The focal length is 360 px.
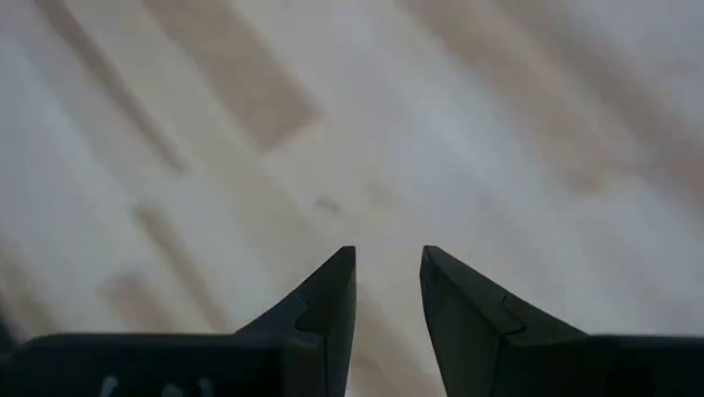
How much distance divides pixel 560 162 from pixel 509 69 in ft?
0.22

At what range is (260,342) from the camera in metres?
0.03

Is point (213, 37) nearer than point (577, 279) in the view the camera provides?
No

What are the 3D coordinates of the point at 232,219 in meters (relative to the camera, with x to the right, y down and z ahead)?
(-0.073, 0.013, 0.219)

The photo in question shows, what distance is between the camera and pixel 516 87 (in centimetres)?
22.2

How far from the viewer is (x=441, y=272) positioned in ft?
0.27

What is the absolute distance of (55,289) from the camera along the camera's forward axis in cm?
21.8

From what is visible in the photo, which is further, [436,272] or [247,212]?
[247,212]

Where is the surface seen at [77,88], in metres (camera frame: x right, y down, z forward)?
(-0.183, -0.073, 0.238)

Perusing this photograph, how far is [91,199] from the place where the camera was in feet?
0.74

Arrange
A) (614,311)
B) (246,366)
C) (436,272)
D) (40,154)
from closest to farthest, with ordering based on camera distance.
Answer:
(246,366), (436,272), (614,311), (40,154)

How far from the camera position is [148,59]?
238mm

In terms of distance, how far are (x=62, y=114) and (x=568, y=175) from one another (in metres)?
0.32

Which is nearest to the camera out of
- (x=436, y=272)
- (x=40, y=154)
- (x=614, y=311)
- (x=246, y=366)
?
(x=246, y=366)

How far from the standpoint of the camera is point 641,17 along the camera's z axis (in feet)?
0.74

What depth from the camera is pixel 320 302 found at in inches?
2.70

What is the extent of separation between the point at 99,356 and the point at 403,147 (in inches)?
7.85

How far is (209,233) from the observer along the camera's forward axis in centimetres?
21.9

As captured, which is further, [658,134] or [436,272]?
[658,134]

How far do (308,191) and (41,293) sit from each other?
0.572 ft

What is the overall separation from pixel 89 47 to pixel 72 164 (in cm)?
8.1

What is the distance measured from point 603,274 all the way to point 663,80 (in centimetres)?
12.6

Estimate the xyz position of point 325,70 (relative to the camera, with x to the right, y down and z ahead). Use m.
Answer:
(-0.017, -0.082, 0.230)
